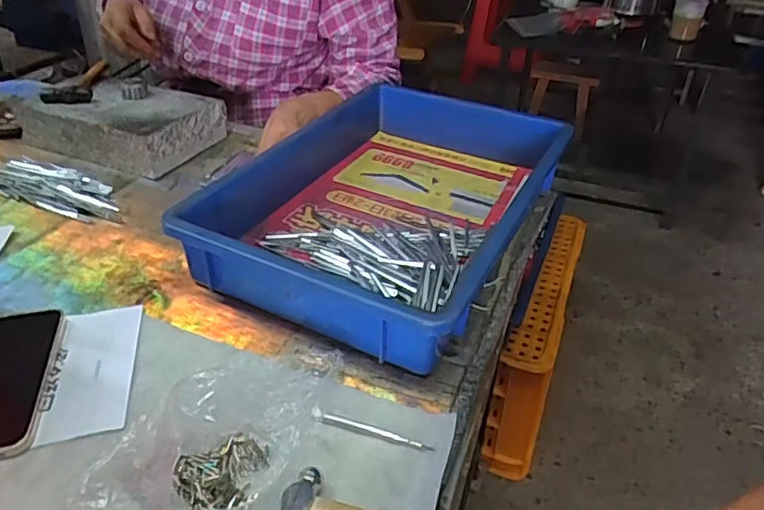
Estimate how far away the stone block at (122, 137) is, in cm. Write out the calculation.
Edge pixels: (16, 104), (217, 144)
Real span ≈ 28.6 cm
Span in the image = √((217 − 16)² + (144 − 104)²) = 205 px
Focal length ≈ 600 px
Distance = focal length × real span ÷ span in the image = 600 × 28.6 ÷ 205 = 83.7 cm
